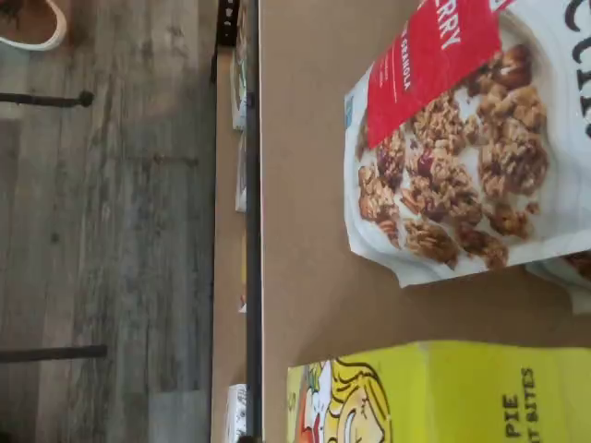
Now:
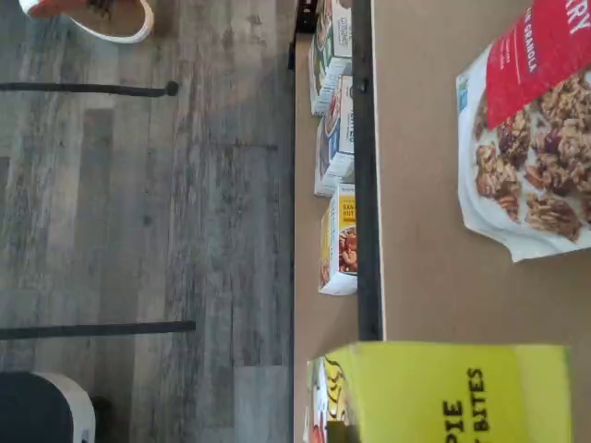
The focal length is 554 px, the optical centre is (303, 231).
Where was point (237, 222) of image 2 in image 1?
[155, 240]
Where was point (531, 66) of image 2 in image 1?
[406, 84]
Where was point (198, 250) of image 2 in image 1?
[111, 270]
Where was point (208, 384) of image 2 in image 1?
[120, 413]
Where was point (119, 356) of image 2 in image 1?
[21, 385]
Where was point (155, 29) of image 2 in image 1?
[69, 37]
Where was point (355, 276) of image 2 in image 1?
hidden
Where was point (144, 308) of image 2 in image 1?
[50, 333]
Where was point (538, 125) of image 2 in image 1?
[412, 147]
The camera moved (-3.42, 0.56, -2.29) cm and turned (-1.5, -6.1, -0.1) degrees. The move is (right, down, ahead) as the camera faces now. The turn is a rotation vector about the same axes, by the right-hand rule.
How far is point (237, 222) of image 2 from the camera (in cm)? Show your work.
Match in image 1: (155, 240)
Lens distortion: small
Without the rotation = (155, 240) rotated by (1.5, 6.1, 0.1) degrees = (217, 225)
Parallax in x = 217 - 237 = -20 px
Pixels from centre = 217 - 303 = -86 px
Depth = (focal length * move right - pixels from centre * move ahead) / parallax = (554 * (-3.42) - (-86) * (-2.29)) / (-20) = (-1894.68 - 196.94) / (-20) = -2091.62 / (-20) = 104.6 cm
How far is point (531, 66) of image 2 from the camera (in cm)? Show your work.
Match in image 1: (406, 84)
Lens distortion: small
Without the rotation = (406, 84) rotated by (1.5, 6.1, 0.1) degrees = (470, 65)
Parallax in x = 470 - 531 = -61 px
Pixels from centre = 470 - 303 = 167 px
Depth = (focal length * move right - pixels from centre * move ahead) / parallax = (554 * (-3.42) - 167 * (-2.29)) / (-61) = (-1894.68 - (-382.43)) / (-61) = -1512.25 / (-61) = 24.8 cm
